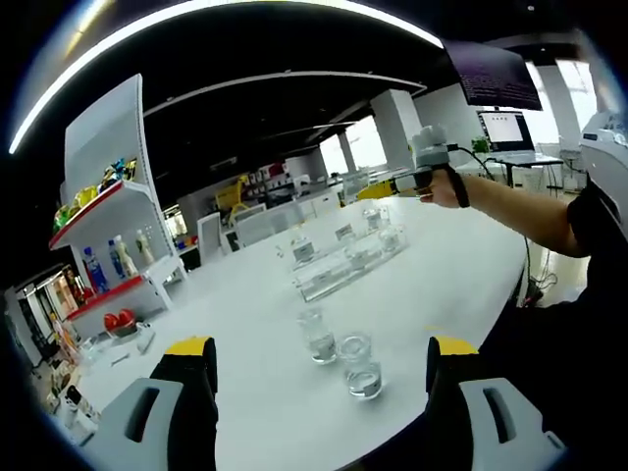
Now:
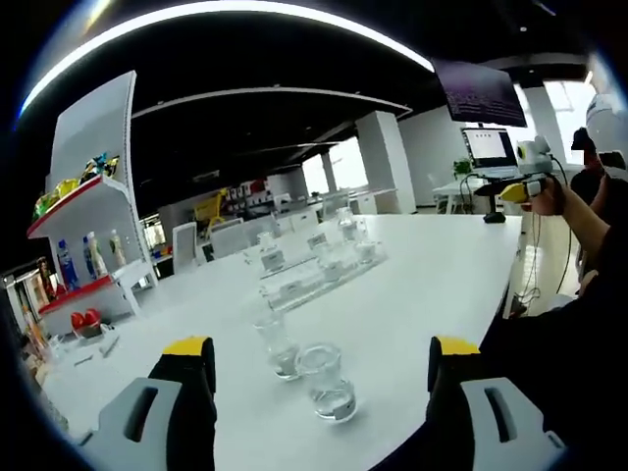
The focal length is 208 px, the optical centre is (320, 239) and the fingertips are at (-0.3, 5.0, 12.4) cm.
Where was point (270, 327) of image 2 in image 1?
[310, 320]
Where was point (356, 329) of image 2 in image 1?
[382, 315]
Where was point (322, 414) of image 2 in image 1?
[354, 392]
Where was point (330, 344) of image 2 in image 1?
[362, 334]
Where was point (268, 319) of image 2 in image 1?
[308, 312]
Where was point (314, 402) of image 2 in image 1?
[347, 382]
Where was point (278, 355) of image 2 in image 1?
[315, 342]
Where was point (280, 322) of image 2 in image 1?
[319, 315]
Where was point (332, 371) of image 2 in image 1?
[364, 356]
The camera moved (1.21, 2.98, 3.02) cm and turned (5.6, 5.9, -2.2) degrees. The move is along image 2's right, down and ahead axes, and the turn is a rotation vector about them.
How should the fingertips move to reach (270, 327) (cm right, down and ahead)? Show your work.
In image 1: (310, 320)
Lens distortion: too large to triangulate
Depth by eye ~ 21.2 cm
Right of the camera ~ -5.6 cm
Down from the camera ~ 9.7 cm
Offset = (right, down, depth) - fingertips = (-5.6, 9.7, 21.2) - (-0.3, 5.0, 12.4) = (-5.3, 4.7, 8.8) cm
Between the fingers? no
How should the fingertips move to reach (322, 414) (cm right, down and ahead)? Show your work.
In image 1: (354, 392)
Lens distortion: too large to triangulate
Depth by eye ~ 14.4 cm
Right of the camera ~ 0.2 cm
Down from the camera ~ 16.4 cm
Offset = (right, down, depth) - fingertips = (0.2, 16.4, 14.4) - (-0.3, 5.0, 12.4) = (0.5, 11.4, 2.0) cm
Between the fingers? no
